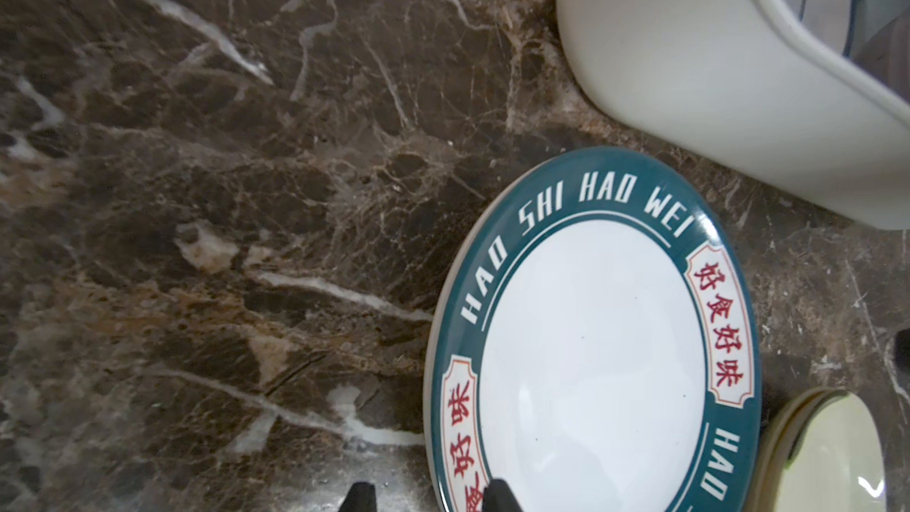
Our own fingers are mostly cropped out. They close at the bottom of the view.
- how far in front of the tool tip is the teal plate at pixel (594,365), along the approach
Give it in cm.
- ~7.4 cm.
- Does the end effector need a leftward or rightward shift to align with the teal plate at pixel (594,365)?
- Right.
